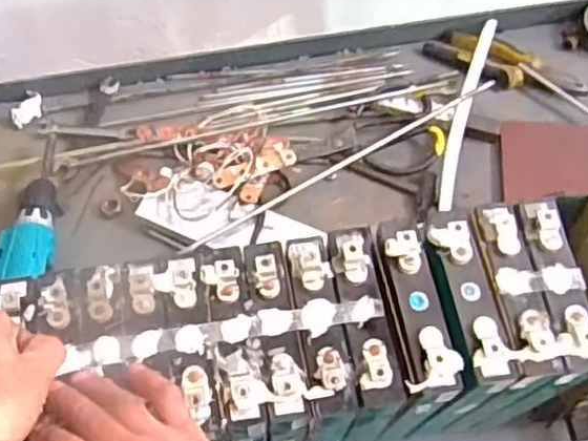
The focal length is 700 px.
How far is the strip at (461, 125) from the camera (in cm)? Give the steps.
Endpoints: (487, 20), (440, 211)
Physical size ≈ 25.3 cm
Size in the image = √((487 - 440)² + (211 - 20)²) = 197 px
Depth = focal length × physical size / size in the image = 700 × 25.3 / 197 = 89.9 cm
